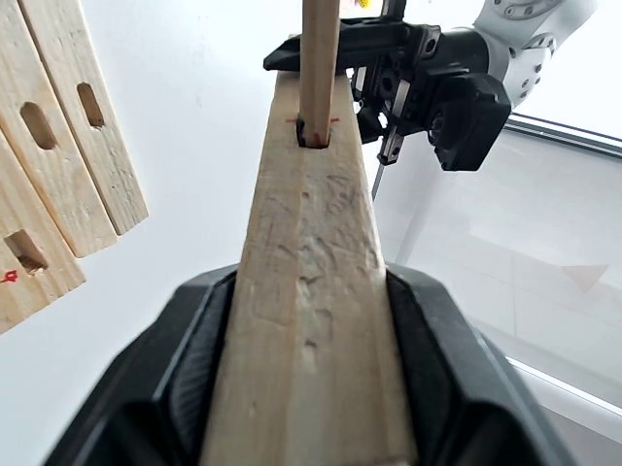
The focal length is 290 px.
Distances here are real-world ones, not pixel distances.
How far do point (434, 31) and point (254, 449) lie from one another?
0.755 ft

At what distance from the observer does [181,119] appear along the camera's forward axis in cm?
31.8

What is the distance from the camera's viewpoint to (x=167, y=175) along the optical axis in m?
0.331

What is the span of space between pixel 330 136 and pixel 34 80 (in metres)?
0.205

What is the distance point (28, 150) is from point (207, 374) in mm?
232

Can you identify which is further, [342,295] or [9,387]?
[9,387]

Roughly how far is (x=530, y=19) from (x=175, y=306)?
291 millimetres

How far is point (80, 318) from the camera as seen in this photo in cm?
30.4

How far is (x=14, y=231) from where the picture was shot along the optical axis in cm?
20.4

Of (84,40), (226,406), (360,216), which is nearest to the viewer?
(226,406)

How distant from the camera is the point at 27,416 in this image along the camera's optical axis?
28.8 centimetres

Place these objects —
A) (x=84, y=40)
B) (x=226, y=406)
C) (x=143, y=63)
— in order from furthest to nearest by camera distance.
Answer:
(x=143, y=63), (x=84, y=40), (x=226, y=406)

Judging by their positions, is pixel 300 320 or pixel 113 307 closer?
pixel 300 320

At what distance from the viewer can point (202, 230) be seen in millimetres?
419

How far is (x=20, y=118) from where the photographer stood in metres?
0.185

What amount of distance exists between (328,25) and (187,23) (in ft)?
0.903

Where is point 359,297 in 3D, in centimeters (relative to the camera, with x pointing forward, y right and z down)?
(7.6, 1.3, 1.2)

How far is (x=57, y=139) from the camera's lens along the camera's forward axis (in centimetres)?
20.8

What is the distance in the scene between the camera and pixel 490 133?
0.181 metres

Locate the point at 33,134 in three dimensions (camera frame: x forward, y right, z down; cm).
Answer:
(19.8, -18.9, -7.9)

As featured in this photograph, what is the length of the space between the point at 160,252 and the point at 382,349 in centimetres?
36.1

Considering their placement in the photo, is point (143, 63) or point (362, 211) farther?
point (143, 63)

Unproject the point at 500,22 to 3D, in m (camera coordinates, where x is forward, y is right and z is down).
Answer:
(0.214, 0.139, -0.167)
